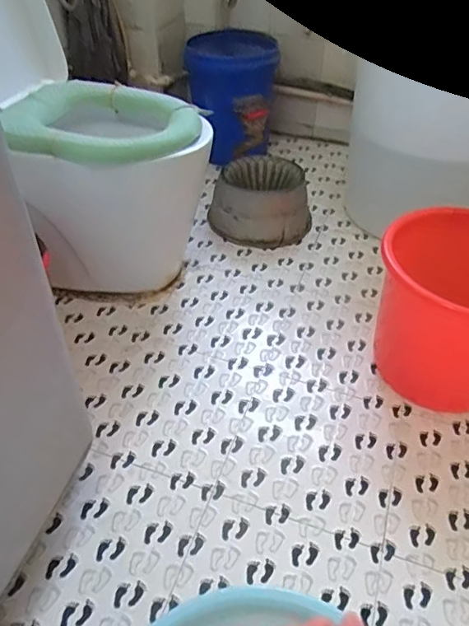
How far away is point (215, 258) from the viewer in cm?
142.7

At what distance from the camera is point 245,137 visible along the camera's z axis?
170.1cm

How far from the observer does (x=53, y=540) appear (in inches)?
33.01

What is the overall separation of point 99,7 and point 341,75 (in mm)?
829

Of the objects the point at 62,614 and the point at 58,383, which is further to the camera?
the point at 62,614

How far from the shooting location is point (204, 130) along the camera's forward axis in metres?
1.075

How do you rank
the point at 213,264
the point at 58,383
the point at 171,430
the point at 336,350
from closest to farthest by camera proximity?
the point at 58,383, the point at 171,430, the point at 336,350, the point at 213,264

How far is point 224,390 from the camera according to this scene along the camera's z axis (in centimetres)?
108.1

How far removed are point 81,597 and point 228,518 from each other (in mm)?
259

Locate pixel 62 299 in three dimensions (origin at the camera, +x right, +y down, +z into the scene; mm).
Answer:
(-438, -34, 1277)

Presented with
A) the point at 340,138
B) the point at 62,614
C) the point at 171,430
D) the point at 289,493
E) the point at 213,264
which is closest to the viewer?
the point at 62,614

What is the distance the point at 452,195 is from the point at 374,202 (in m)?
0.215

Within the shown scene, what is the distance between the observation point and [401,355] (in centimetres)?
106.7

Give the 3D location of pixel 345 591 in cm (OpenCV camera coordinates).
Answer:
(17.4, 43.8, 78.9)

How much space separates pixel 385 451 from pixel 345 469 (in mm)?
92

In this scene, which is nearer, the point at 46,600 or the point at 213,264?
the point at 46,600

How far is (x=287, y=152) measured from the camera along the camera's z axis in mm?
1903

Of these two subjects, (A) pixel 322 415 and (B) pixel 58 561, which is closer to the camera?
(B) pixel 58 561

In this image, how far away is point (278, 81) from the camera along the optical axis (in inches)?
72.54

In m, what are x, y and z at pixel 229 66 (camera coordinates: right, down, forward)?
(-0.015, -0.790, 1.611)

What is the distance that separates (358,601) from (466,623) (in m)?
0.162

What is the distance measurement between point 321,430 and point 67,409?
0.521 m

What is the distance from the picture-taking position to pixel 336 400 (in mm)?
1062
